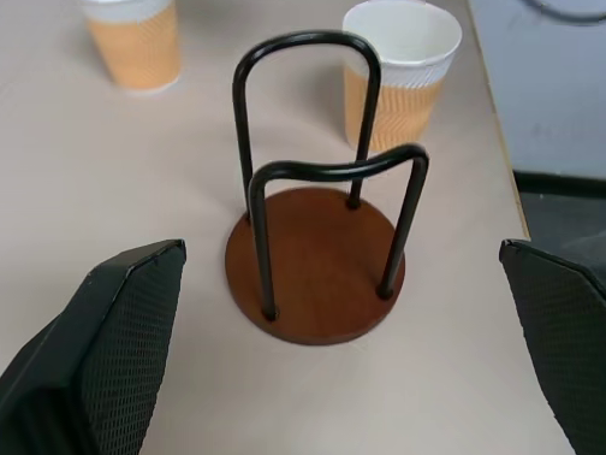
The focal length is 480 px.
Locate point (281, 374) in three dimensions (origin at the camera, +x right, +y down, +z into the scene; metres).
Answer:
(-0.011, 0.076, 0.244)

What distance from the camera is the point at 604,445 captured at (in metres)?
0.071

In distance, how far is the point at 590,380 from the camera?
0.074 meters

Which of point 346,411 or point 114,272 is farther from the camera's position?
point 346,411

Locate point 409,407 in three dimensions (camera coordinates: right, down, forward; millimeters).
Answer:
(52, 89, 235)

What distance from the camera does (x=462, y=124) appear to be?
356 millimetres

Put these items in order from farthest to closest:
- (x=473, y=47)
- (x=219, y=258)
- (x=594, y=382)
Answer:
1. (x=473, y=47)
2. (x=219, y=258)
3. (x=594, y=382)

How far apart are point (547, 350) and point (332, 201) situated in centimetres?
22.1

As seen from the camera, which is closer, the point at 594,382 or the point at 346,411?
the point at 594,382

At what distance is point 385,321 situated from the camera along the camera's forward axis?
26.1 cm

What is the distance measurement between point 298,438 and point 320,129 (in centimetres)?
21.2

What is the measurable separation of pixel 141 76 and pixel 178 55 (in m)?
0.033

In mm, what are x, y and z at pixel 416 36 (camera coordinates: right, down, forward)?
(74, -124, 308)

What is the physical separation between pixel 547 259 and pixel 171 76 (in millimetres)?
346

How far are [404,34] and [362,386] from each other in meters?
0.221

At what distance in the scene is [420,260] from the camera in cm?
28.5

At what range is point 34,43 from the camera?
407 mm

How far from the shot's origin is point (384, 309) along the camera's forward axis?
257 millimetres

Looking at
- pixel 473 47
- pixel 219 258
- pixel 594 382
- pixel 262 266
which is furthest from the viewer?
pixel 473 47

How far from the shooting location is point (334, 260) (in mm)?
276

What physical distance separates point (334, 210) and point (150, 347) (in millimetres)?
223

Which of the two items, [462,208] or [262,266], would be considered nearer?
[262,266]

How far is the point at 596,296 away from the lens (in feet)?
0.239
